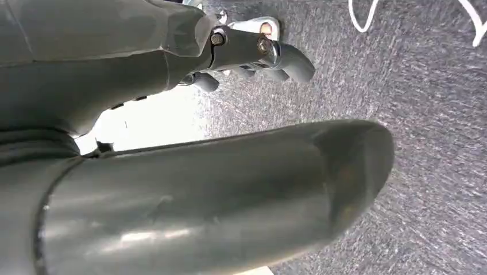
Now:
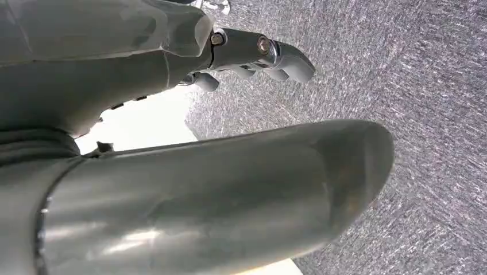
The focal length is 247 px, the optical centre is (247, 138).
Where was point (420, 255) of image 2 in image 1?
out of view
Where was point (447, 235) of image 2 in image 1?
out of view
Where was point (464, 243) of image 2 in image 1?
out of view
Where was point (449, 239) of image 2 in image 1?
out of view
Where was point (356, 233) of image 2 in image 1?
out of view
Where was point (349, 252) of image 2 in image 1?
out of view
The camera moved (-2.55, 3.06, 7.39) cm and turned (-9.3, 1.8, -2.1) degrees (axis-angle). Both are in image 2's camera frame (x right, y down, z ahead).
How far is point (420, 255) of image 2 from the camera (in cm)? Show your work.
In image 1: out of view, so can't triangulate
Estimated depth ≈ 61.4 cm
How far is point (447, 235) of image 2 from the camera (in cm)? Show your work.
In image 1: out of view, so can't triangulate
Estimated depth ≈ 55.1 cm
